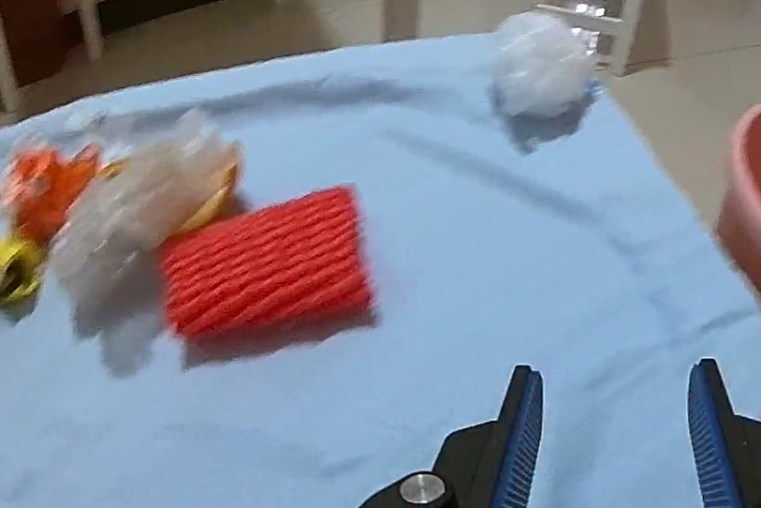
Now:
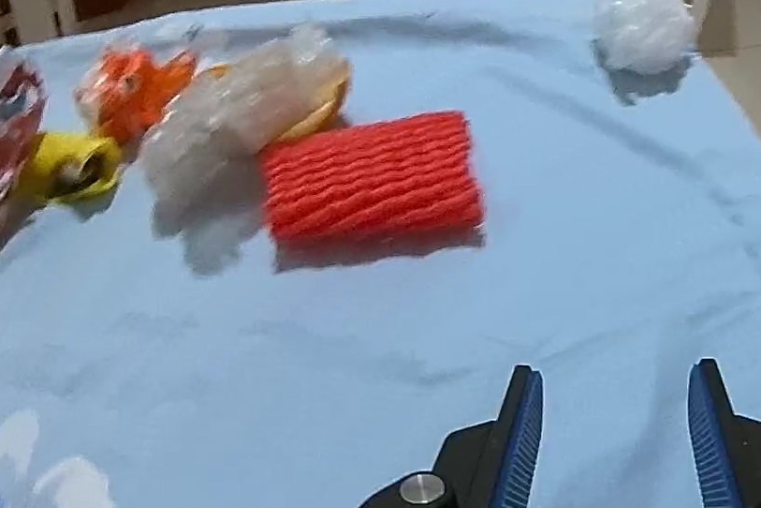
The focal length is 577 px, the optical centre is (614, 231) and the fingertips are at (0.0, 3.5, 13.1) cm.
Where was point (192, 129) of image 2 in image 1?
[88, 238]
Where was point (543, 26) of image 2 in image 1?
[439, 77]
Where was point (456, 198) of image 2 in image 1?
[342, 282]
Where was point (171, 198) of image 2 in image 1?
[85, 300]
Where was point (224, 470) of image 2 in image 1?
out of view
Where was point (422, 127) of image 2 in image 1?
[310, 208]
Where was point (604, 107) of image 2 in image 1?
[501, 159]
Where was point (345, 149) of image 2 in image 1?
[236, 240]
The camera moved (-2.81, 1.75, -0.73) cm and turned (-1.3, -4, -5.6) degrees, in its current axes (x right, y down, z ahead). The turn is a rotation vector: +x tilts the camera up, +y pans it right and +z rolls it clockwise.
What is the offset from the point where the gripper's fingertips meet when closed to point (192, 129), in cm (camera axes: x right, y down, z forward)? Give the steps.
Same point in image 1: (88, 238)
Lens distortion: too large to triangulate
Estimated depth ≈ 17.2 cm
Right of the camera ≈ -15.9 cm
Down from the camera ≈ -3.8 cm
From the fingertips = (right, down, depth) - fingertips = (-15.9, -3.8, 17.2) - (0.0, 3.5, 13.1) = (-15.9, -7.3, 4.1) cm
Between the fingers? no
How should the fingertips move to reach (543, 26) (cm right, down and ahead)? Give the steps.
Same point in image 1: (439, 77)
Lens distortion: too large to triangulate
Estimated depth ≈ 33.7 cm
Right of the camera ≈ -4.3 cm
Down from the camera ≈ -12.6 cm
From the fingertips = (right, down, depth) - fingertips = (-4.3, -12.6, 33.7) - (0.0, 3.5, 13.1) = (-4.3, -16.1, 20.6) cm
Between the fingers? no
